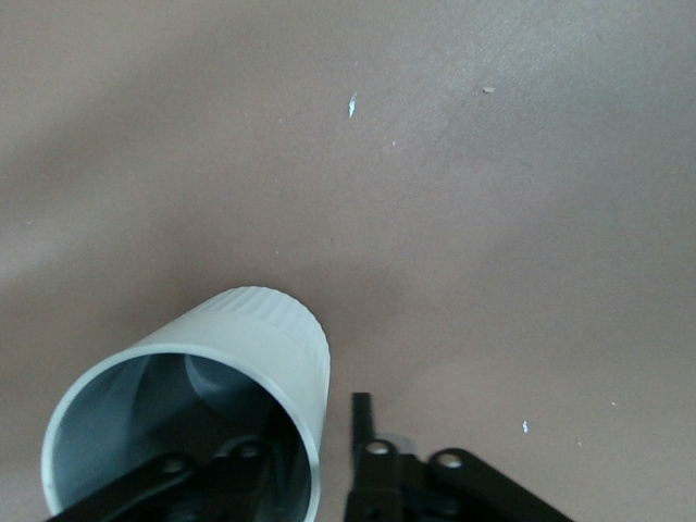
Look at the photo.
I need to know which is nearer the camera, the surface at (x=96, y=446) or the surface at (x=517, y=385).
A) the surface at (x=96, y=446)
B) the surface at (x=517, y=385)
A) the surface at (x=96, y=446)

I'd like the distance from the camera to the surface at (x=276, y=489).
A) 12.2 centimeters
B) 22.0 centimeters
A) 12.2 centimeters

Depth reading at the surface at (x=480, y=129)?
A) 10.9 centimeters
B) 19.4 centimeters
B) 19.4 centimeters

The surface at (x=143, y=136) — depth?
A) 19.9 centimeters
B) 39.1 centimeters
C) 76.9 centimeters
A) 19.9 centimeters

